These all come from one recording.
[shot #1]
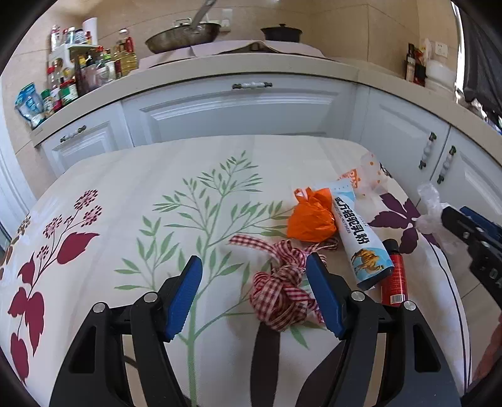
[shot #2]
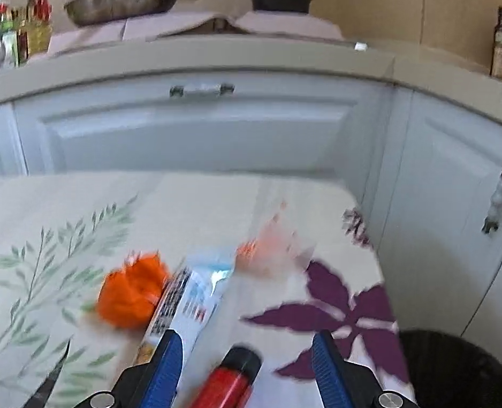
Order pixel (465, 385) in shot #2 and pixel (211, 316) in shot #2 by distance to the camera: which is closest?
pixel (211, 316) in shot #2
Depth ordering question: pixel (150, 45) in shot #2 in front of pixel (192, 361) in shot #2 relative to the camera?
No.
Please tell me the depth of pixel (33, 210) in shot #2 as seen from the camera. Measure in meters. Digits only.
0.331
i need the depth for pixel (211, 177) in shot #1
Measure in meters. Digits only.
0.249
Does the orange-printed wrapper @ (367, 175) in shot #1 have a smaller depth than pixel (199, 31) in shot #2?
Yes.
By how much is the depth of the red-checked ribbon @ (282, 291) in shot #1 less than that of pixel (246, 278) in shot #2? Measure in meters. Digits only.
0.128
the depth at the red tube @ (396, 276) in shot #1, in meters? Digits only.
0.114
